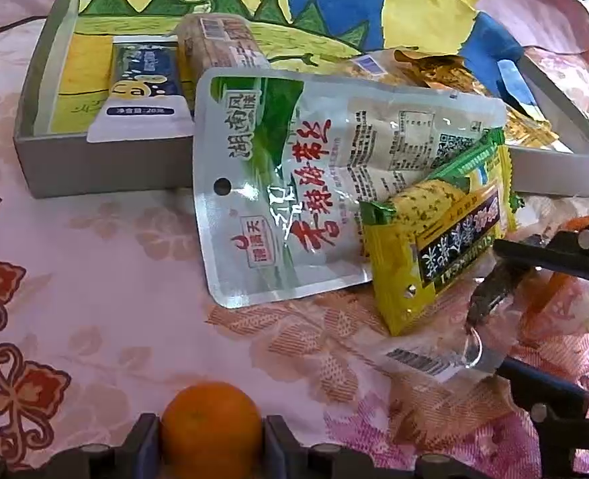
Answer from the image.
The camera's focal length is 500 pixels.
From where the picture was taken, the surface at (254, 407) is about 141 mm away.
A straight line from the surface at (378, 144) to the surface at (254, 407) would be 132 mm long.
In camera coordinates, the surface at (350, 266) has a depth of 215 mm.
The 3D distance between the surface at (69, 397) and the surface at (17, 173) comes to 125 mm.
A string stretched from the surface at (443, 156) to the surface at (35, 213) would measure 191 mm.
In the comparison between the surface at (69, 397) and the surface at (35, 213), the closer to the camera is the surface at (69, 397).
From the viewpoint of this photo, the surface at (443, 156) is 230 mm away.
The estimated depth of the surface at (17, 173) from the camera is 217 mm.
